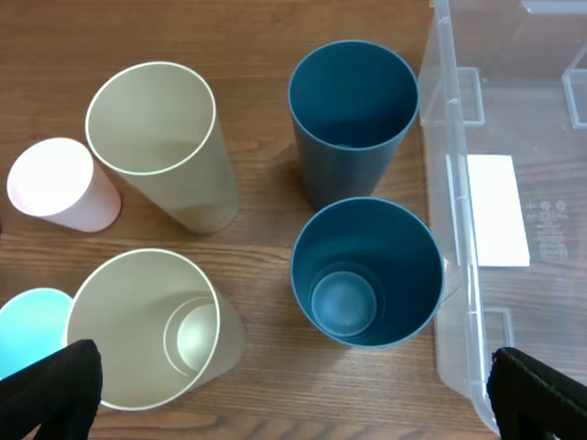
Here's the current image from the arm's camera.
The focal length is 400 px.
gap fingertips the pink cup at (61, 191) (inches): 14.0
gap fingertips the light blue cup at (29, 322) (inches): 13.2
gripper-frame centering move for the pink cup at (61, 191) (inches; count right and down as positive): (-8.7, 2.5)
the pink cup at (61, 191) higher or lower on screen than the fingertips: higher
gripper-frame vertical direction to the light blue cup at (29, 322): down
